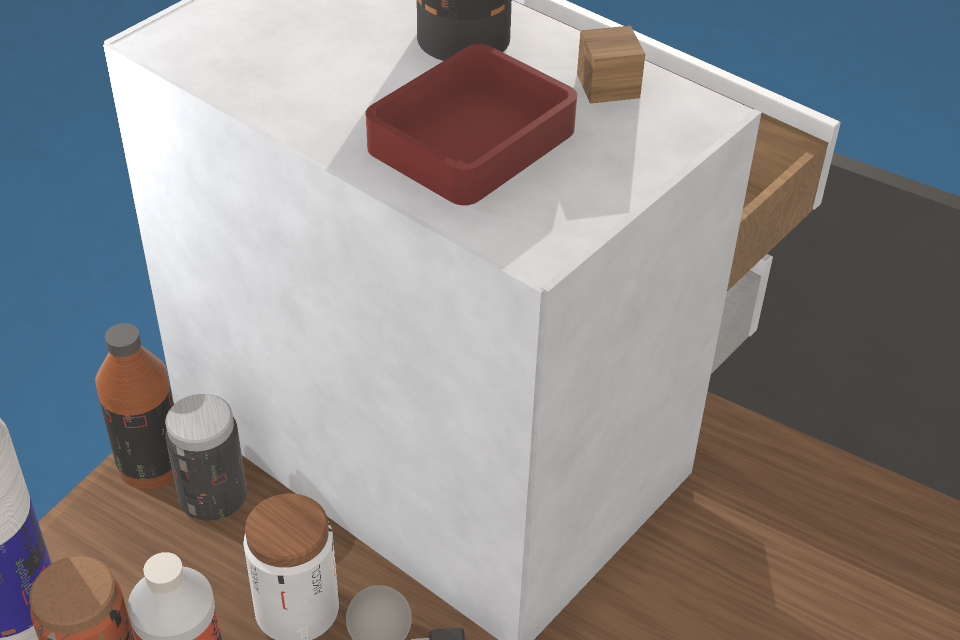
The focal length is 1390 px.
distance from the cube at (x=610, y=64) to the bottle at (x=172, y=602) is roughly 54.1 centimeters
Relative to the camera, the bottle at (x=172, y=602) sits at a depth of 110.3 centimeters.
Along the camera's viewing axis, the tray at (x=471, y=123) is 104.8 centimeters out.
